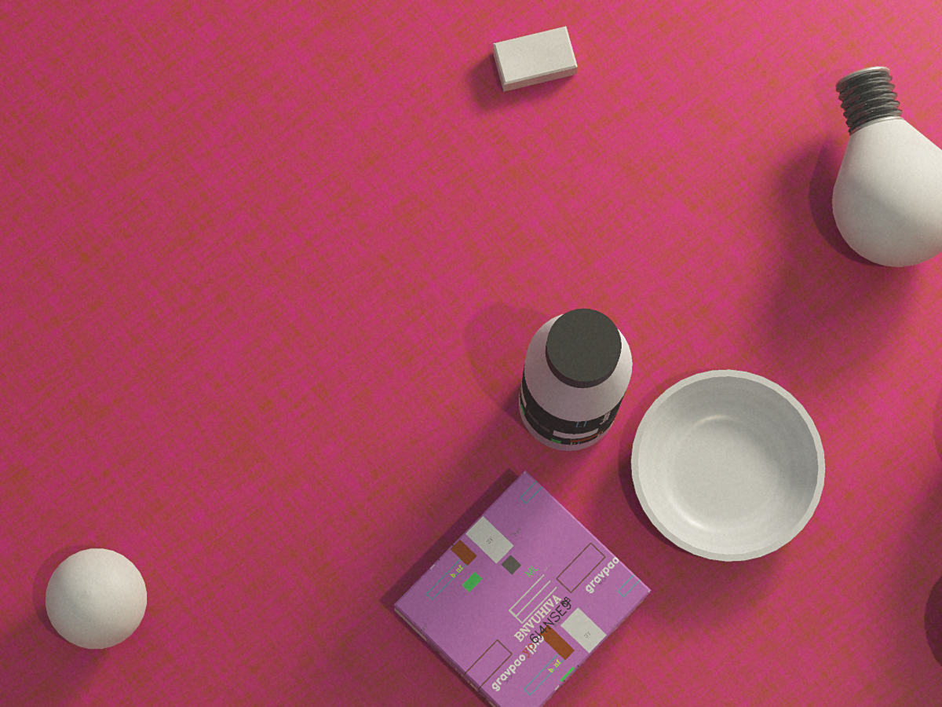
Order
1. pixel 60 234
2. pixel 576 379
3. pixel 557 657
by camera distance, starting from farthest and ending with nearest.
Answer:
pixel 60 234
pixel 557 657
pixel 576 379

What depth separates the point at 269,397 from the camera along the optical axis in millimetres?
1038

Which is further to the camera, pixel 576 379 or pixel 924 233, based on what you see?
pixel 924 233

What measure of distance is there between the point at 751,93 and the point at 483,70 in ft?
0.407

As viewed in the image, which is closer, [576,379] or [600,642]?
[576,379]

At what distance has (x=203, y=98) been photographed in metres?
1.069

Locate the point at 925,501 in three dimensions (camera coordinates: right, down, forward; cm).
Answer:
(20.2, 6.6, 103.2)

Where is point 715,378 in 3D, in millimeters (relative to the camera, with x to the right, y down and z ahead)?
(108, 11, 1025)

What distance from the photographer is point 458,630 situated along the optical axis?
0.992 metres

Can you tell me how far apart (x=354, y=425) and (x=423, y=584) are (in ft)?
0.277

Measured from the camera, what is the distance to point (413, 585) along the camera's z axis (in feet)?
3.268

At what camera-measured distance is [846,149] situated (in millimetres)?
1035

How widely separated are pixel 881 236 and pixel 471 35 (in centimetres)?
21.3

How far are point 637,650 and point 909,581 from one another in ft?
0.408

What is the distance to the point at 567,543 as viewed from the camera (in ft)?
3.283

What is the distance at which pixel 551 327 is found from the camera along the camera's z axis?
93.0 centimetres

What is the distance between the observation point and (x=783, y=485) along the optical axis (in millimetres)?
1028
